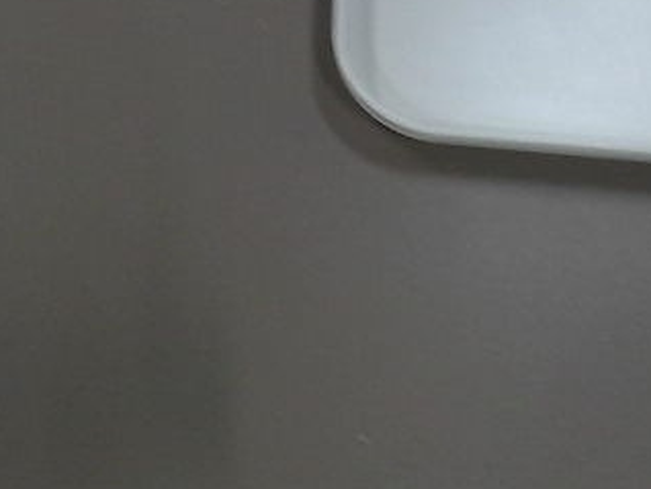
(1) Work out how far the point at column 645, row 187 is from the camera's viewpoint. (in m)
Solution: The point at column 645, row 187 has a depth from the camera of 0.324 m.
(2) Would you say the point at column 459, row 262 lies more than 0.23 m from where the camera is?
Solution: Yes.
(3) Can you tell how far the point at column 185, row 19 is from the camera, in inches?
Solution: From the viewpoint of this photo, the point at column 185, row 19 is 12.5 in away.
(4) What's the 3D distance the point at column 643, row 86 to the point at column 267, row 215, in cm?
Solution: The Euclidean distance from the point at column 643, row 86 to the point at column 267, row 215 measures 13.4 cm.
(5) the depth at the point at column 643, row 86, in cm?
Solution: Relative to the camera, the point at column 643, row 86 sits at a depth of 32.1 cm.
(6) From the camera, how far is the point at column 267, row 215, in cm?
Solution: Relative to the camera, the point at column 267, row 215 sits at a depth of 30.1 cm.
